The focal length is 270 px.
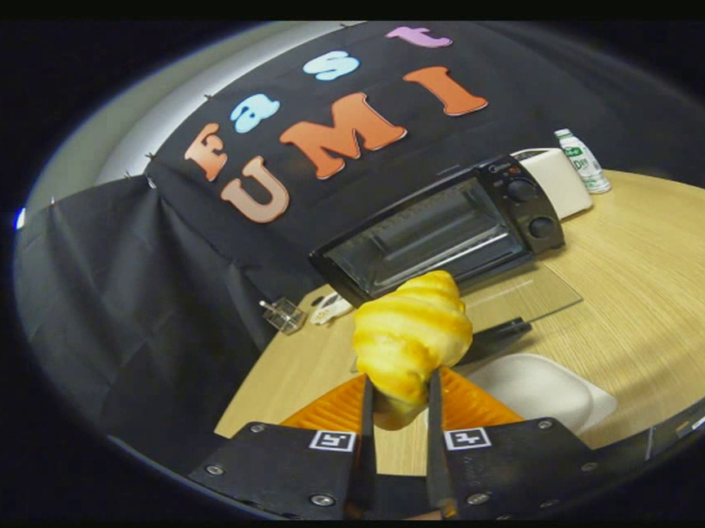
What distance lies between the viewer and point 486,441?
0.056 m

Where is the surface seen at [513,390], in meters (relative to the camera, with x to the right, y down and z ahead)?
(0.135, 0.127, 0.176)

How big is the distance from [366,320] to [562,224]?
436 mm

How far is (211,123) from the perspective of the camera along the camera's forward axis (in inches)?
36.48

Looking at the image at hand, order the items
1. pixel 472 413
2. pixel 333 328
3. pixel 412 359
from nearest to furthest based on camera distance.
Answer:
pixel 472 413
pixel 412 359
pixel 333 328

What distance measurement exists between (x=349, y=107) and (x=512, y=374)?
3.194 ft

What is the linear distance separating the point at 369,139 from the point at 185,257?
3.346ft

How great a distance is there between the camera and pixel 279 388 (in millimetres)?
512

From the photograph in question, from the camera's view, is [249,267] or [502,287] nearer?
[502,287]

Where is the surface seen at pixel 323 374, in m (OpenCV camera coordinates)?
(-0.062, 0.230, 0.455)

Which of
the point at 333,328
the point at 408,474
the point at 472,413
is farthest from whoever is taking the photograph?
the point at 333,328

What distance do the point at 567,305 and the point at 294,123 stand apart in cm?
103.4

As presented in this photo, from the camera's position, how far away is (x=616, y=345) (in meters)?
0.134

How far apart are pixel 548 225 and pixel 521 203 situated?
56 mm

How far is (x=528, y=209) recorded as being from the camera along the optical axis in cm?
28.6

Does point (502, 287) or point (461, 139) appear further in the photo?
point (461, 139)

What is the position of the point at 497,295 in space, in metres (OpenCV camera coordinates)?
(0.200, 0.050, 0.331)

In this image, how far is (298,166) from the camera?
3.132 ft

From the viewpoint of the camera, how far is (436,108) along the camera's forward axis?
71.3 cm

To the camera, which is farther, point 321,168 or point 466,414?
point 321,168

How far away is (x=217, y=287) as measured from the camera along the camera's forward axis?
1200 mm

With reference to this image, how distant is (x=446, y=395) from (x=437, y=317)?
0.050 metres

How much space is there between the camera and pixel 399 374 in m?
0.119
